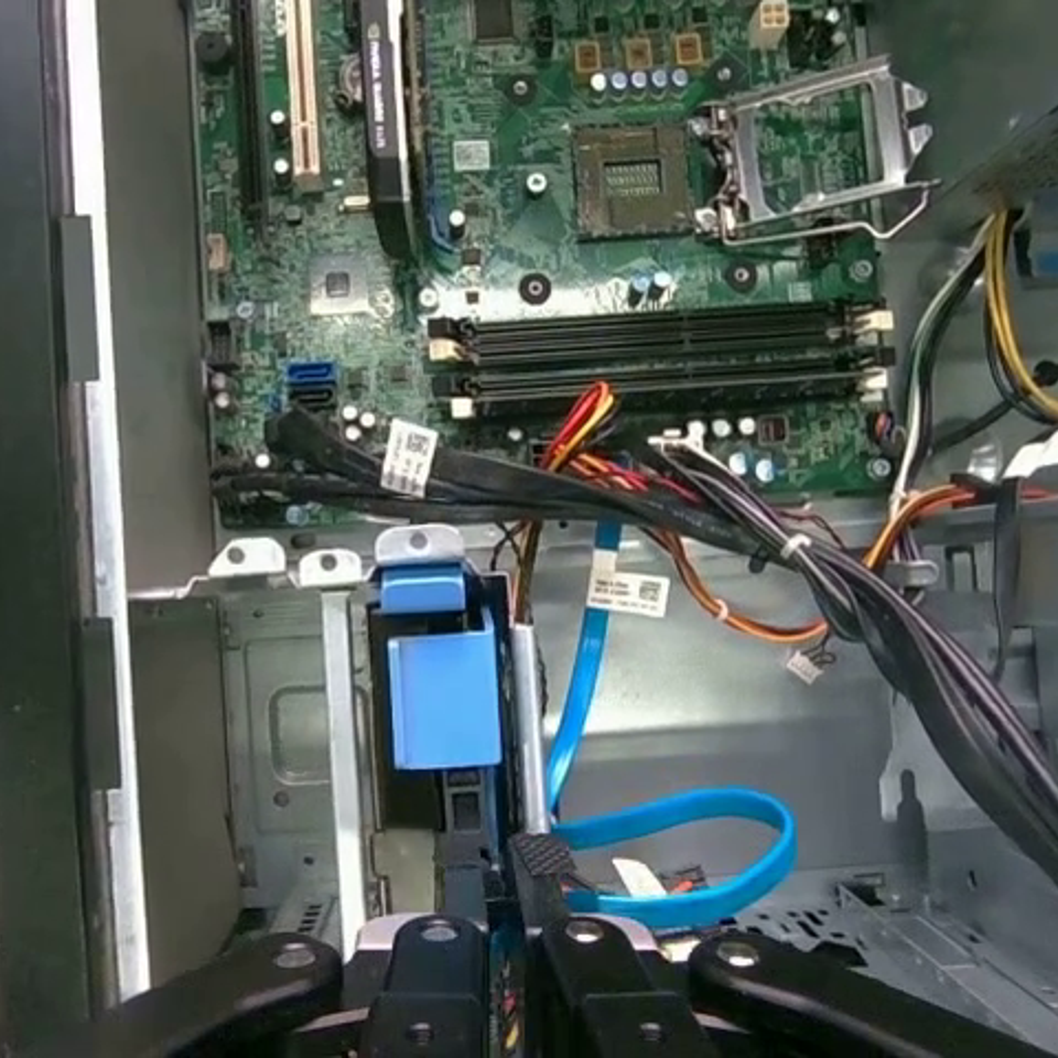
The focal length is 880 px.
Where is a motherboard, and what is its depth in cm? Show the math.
Position in the image: (481, 208)
Edge pixels: (203, 246), (876, 246)
Size in pixels = 876 − 203 = 673 px
Real size ≈ 24.4 cm
Distance from the camera = focal length × real size / size in pixels = 880 × 24.4 / 673 = 31.9 cm
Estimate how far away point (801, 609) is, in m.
0.321
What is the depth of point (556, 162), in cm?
31.9
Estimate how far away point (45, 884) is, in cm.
15.6
